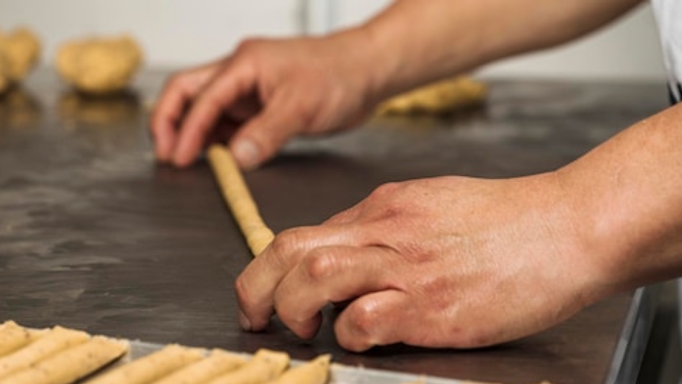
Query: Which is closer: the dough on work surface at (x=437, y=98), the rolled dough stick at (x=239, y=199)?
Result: the rolled dough stick
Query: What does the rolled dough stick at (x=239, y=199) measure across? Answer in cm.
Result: 1.6 centimeters
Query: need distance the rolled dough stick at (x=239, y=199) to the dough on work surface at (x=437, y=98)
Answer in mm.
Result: 480 millimeters
